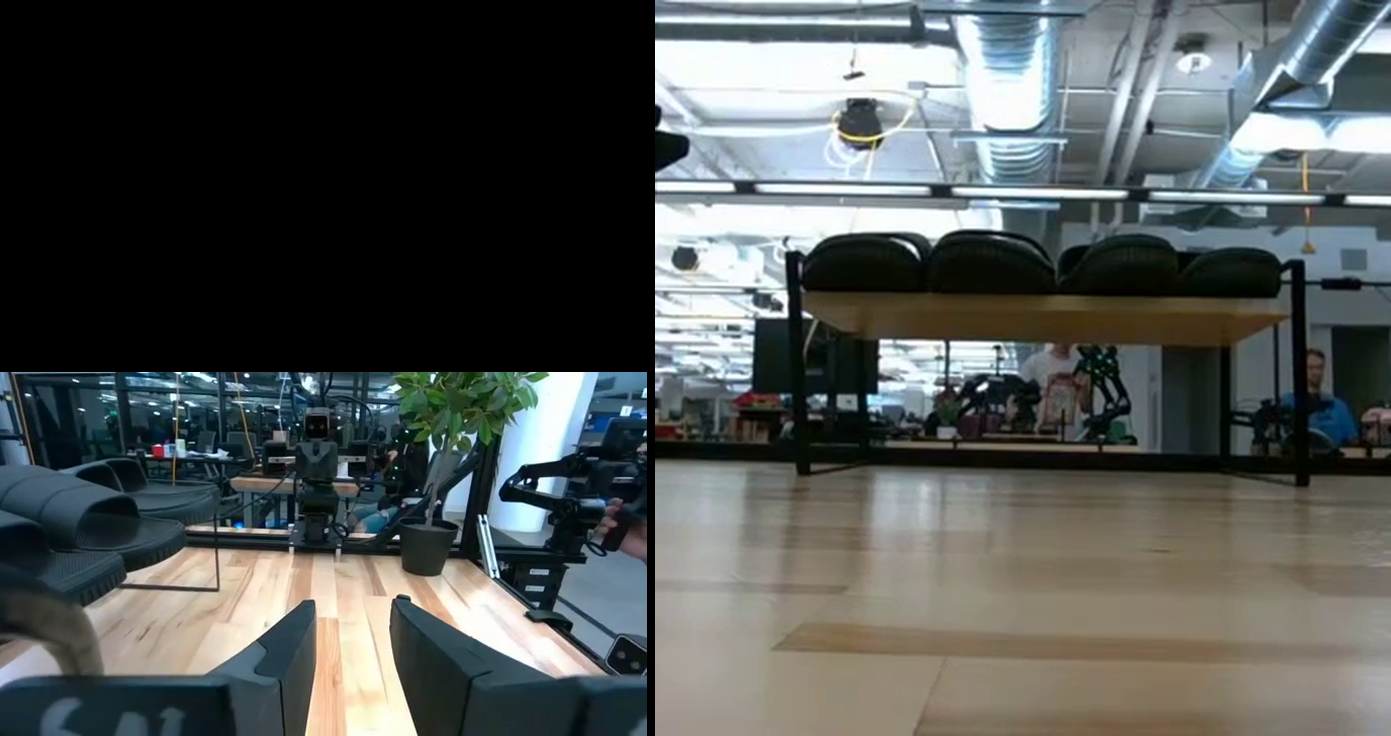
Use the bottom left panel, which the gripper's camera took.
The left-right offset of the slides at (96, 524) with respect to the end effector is 18.6 centimetres to the left.
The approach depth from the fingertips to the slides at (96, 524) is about 14.5 centimetres.
